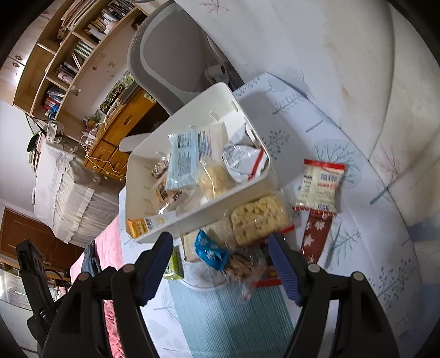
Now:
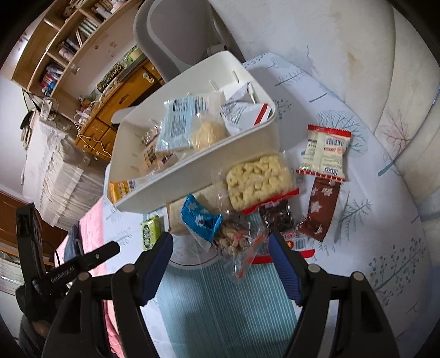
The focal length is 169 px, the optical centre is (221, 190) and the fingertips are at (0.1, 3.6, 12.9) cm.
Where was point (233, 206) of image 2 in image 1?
[238, 243]
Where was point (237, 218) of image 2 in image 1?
[241, 251]
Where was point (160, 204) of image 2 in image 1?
[175, 235]
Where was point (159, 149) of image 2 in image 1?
[169, 187]
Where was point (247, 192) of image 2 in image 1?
[249, 230]
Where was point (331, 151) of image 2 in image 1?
[325, 187]
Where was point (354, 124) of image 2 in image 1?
[349, 152]
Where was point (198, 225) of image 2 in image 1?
[210, 259]
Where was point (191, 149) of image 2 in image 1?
[198, 187]
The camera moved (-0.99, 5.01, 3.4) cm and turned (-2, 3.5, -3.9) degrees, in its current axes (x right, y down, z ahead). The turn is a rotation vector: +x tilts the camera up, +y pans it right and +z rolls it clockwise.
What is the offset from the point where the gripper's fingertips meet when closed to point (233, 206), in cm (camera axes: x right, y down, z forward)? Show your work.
Match in image 1: (238, 243)
Lens distortion: small
Without the rotation = (238, 243) rotated by (2, -3.5, 3.9) degrees = (224, 237)
Parallax in y = 237 - 206 = 31 px
Pixels from centre = 237 - 190 = 47 px
Depth = (focal length * move down - pixels from centre * move ahead) / parallax = (169 * 5.01 - 47 * 3.4) / 31 = (846.69 - 159.8) / 31 = 686.89 / 31 = 22.2 cm
Right of the camera = (x - centre x) * depth / focal length = (233 - 221) * 22.2 / 169 = 1.6 cm
Down from the camera = (y - centre y) * depth / focal length = (206 - 190) * 22.2 / 169 = 2.1 cm
From the fingertips = (right, down, depth) - fingertips = (1.6, 2.1, 22.2) - (0.1, 3.6, 12.9) = (1.5, -1.5, 9.3) cm
Between the fingers? no
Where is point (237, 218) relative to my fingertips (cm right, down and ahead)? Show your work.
Match in image 1: (241, 251)
Lens distortion: too large to triangulate
Depth by eye: about 21.0 cm
Right of the camera = (x - centre x) * depth / focal length = (237 - 221) * 21.0 / 169 = 2.0 cm
Down from the camera = (y - centre y) * depth / focal length = (218 - 190) * 21.0 / 169 = 3.5 cm
From the fingertips = (right, down, depth) - fingertips = (2.0, 3.5, 21.0) - (0.1, 3.6, 12.9) = (1.9, -0.1, 8.1) cm
Between the fingers? no
